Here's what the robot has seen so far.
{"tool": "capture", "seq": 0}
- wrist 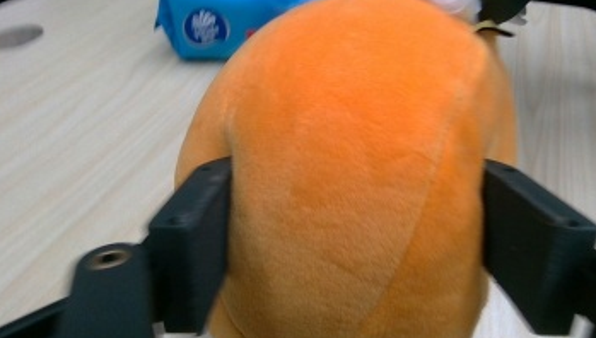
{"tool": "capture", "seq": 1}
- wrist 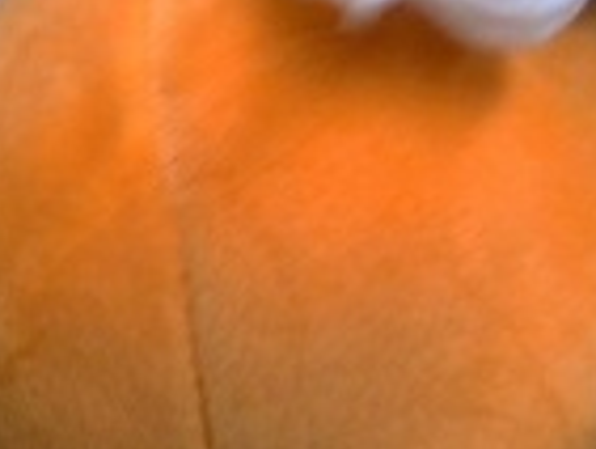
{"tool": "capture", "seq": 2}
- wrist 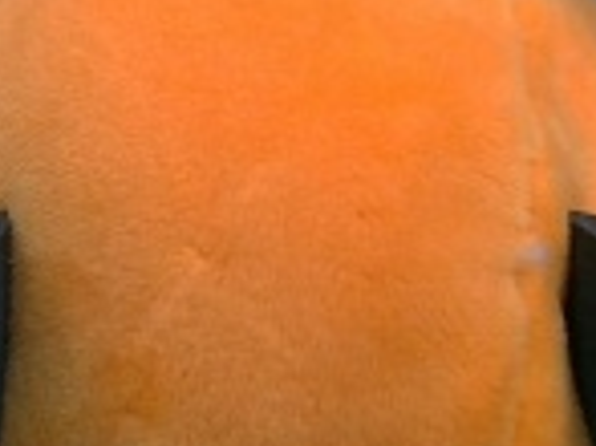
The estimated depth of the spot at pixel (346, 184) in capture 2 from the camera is 3.4 in.
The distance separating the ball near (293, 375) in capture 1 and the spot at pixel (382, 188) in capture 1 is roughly 0.7 in.
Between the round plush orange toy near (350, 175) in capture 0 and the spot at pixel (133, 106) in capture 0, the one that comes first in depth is the round plush orange toy near (350, 175) in capture 0.
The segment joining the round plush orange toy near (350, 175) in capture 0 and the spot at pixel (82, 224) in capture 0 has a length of 7.1 in.
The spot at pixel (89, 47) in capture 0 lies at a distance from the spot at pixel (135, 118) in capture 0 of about 5.1 in.
